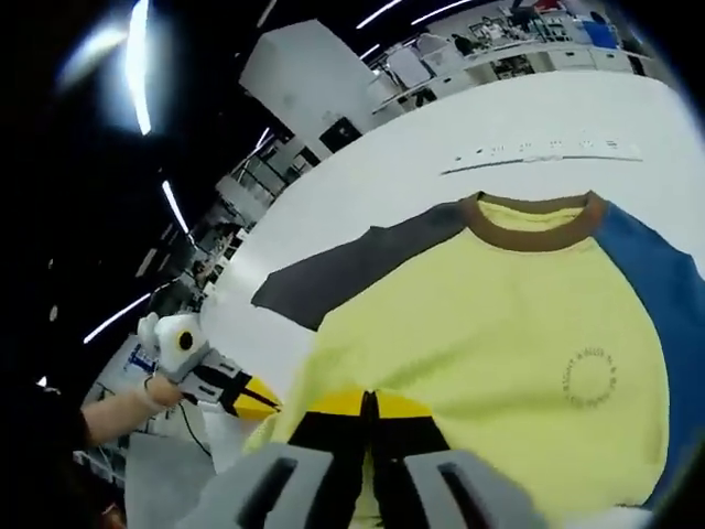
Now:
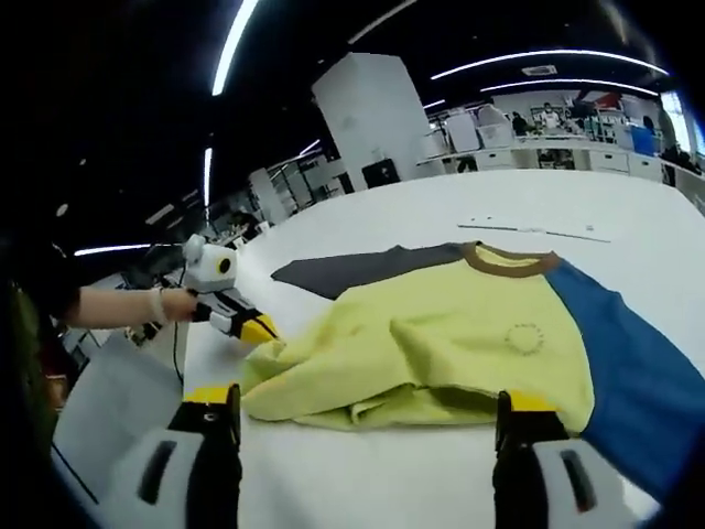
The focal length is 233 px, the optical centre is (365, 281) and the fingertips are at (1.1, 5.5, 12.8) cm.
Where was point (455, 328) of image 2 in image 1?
[487, 377]
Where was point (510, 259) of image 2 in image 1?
[537, 215]
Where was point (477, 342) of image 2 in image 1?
[525, 399]
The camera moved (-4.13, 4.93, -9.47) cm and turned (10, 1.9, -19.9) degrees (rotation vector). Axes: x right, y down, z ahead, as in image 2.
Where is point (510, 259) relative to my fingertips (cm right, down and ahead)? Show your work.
In image 1: (537, 215)
Lens distortion: noticeable, but triangulation still works here
Without the rotation = (537, 215) rotated by (-10, -1.9, 19.9) degrees = (528, 316)
Shift in y = 316 - 259 = 57 px
Pixels from centre = 316 - 281 = 35 px
Depth = (focal length * move down - pixels from centre * move ahead) / shift = (233 * 4.93 - 35 * (-9.47)) / 57 = (1148.69 - (-331.45)) / 57 = 1480.14 / 57 = 26.0 cm
Right of the camera ~ 18.9 cm
Down from the camera ~ -2.8 cm
From the fingertips = (right, down, depth) - fingertips = (18.9, -2.8, 26.0) - (1.1, 5.5, 12.8) = (17.8, -8.3, 13.2) cm
Is that point where the fingertips would close? no
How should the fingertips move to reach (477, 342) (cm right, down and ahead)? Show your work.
In image 1: (525, 399)
Lens distortion: too large to triangulate
Estimated depth ~ 17.6 cm
Right of the camera ~ 9.5 cm
Down from the camera ~ 5.2 cm
From the fingertips = (right, down, depth) - fingertips = (9.5, 5.2, 17.6) - (1.1, 5.5, 12.8) = (8.4, -0.3, 4.8) cm
Is that point where the fingertips would close? no
